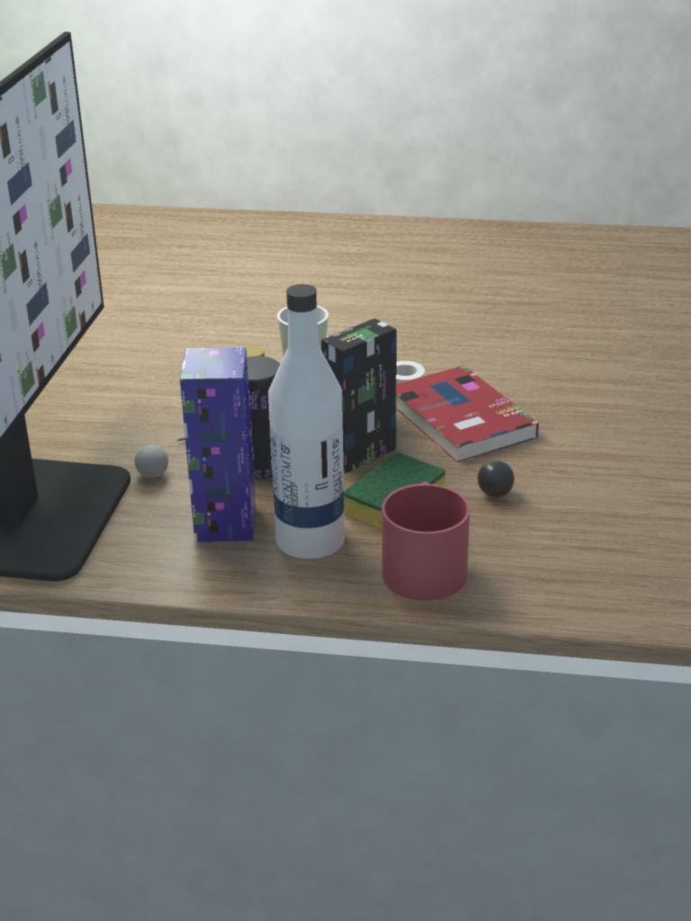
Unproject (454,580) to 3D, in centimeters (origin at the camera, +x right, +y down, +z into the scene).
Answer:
(11.3, 12.4, 141.8)

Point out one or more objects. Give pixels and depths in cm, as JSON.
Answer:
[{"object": "ball", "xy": [496, 478], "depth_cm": 155.1}, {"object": "bottle", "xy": [306, 438], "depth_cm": 140.2}]

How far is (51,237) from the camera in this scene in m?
1.523

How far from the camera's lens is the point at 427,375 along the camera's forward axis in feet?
5.844

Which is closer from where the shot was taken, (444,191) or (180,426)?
(180,426)

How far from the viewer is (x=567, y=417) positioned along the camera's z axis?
172.7cm

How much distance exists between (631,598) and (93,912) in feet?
2.035

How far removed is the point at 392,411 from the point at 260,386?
177mm

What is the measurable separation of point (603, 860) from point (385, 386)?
63.2 cm

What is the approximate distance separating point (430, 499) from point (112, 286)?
82.4cm

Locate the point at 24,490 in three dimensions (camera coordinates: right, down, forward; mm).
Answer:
(-359, 34, 1532)

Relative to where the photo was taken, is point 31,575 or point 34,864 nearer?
point 34,864

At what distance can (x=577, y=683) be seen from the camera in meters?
1.081

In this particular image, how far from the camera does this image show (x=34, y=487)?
5.116 feet

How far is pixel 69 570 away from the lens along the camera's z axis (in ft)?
4.775

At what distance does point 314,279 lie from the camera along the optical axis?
2.088 m

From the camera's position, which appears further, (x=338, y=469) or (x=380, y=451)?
(x=380, y=451)

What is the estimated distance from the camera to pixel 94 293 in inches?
65.75
